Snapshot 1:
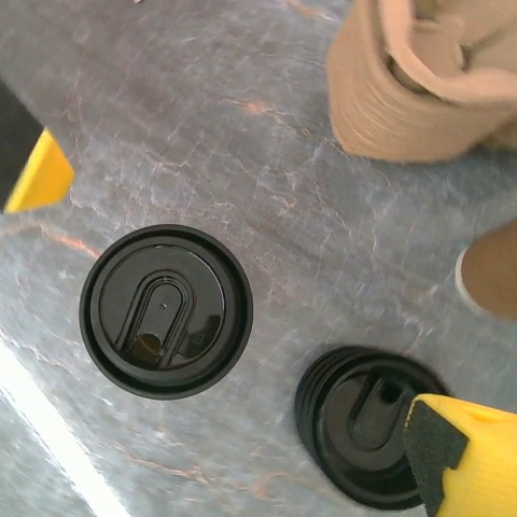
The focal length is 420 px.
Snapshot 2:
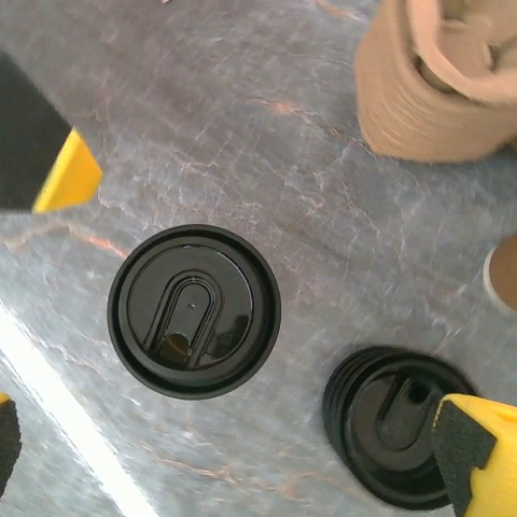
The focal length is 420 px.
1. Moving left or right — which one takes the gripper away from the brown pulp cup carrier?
left
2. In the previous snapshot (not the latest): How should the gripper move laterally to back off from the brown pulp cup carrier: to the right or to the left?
left
